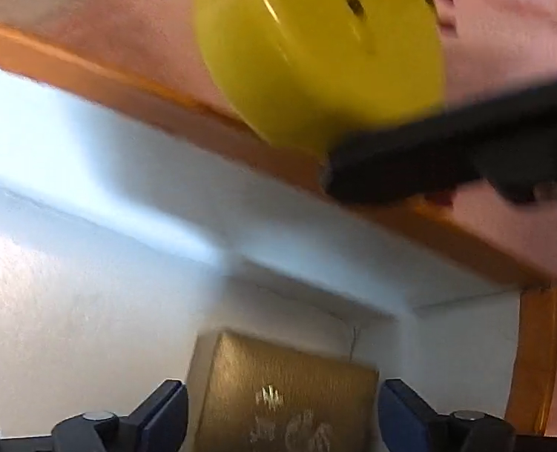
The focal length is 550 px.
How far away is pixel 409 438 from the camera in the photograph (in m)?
0.105

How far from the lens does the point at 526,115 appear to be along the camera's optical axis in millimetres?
69

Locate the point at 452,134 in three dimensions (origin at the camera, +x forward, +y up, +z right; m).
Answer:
(0.076, 0.013, 0.025)

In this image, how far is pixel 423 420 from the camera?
0.101 metres

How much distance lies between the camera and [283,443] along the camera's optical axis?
0.130m

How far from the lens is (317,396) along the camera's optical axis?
135mm

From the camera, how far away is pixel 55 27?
0.587 feet

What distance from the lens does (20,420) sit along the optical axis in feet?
0.459

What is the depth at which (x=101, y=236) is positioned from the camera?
162 mm

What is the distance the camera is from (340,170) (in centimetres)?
8.9
